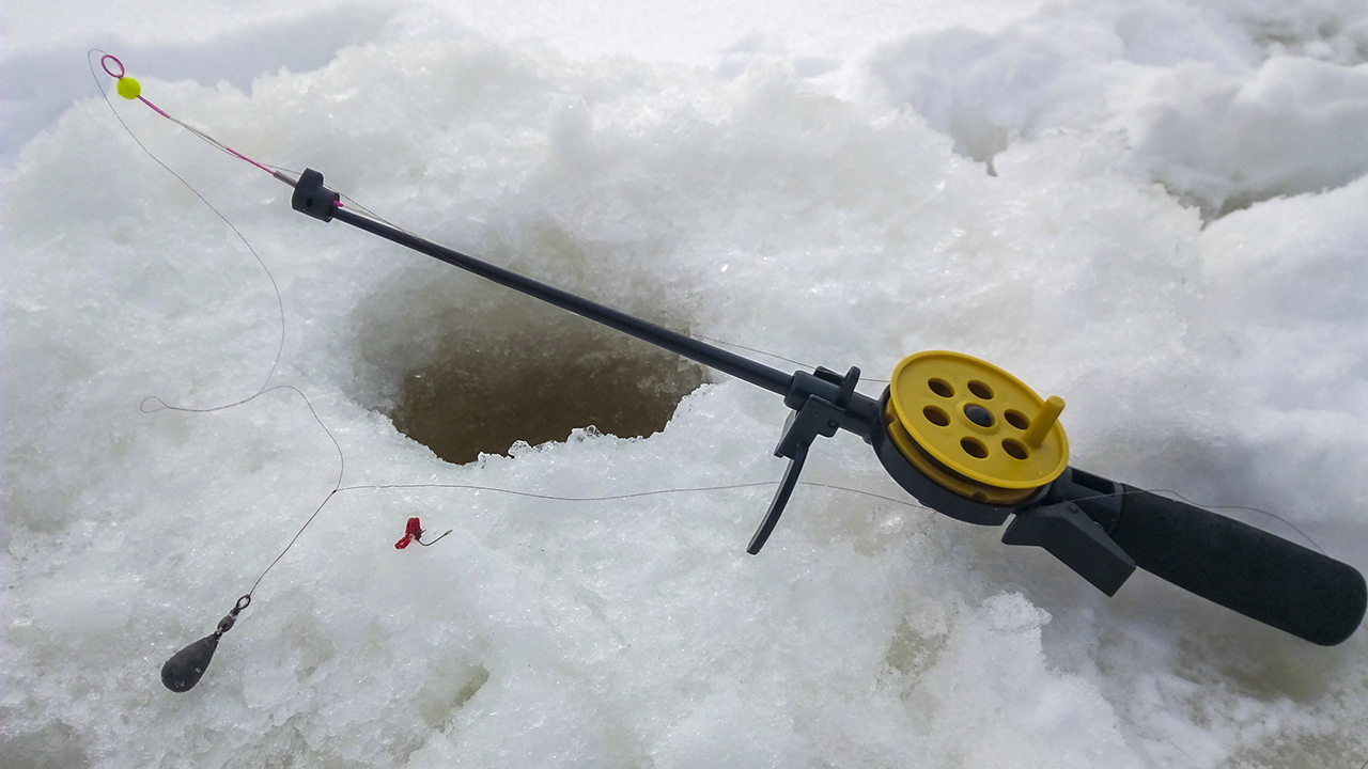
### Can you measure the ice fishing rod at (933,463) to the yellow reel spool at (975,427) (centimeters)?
2.3

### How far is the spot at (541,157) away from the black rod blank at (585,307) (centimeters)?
13.8

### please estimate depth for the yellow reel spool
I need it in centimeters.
29.6

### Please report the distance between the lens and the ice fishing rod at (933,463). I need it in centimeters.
28.4

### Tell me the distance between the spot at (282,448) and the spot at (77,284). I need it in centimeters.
10.8

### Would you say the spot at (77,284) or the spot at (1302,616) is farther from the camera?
spot at (77,284)

